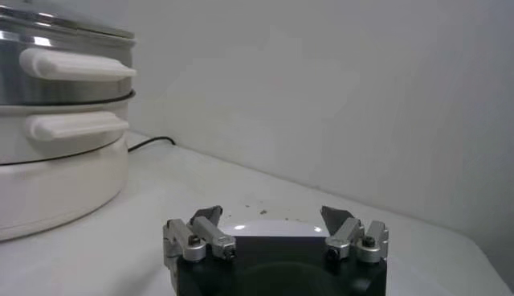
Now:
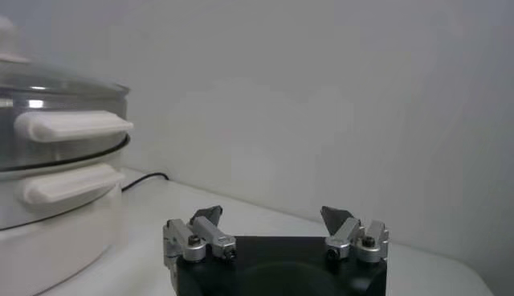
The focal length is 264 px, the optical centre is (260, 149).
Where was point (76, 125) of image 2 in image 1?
[80, 65]
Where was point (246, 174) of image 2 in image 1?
[250, 140]
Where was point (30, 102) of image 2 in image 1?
[36, 39]
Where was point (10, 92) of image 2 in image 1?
[15, 26]
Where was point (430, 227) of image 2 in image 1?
[433, 198]
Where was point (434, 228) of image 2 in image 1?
[436, 199]
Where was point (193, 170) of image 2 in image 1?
[198, 135]
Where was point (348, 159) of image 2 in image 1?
[354, 128]
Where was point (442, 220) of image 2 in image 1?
[446, 192]
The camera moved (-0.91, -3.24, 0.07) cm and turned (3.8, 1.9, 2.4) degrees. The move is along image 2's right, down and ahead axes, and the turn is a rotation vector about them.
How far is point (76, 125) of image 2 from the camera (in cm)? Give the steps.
Match in image 1: (80, 65)
Lens distortion: small
Corrected for the turn = (80, 65) rotated by (-3.8, -1.9, -2.4) degrees = (67, 90)
Disparity in y = 90 - 125 = -35 px
Pixels from centre = 90 - 149 = -59 px
Depth = (focal length * move down - pixels from centre * move ahead) / disparity = (264 * (-3.24) - (-59) * 0.07) / (-35) = (-855.36 - (-4.13)) / (-35) = -851.23 / (-35) = 24.3 cm
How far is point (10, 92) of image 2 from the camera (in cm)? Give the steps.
Match in image 1: (15, 26)
Lens distortion: small
Corrected for the turn = (15, 26) rotated by (-3.8, -1.9, -2.4) degrees = (1, 54)
Disparity in y = 54 - 92 = -38 px
Pixels from centre = 54 - 149 = -95 px
Depth = (focal length * move down - pixels from centre * move ahead) / disparity = (264 * (-3.24) - (-95) * 0.07) / (-38) = (-855.36 - (-6.65)) / (-38) = -848.71 / (-38) = 22.3 cm
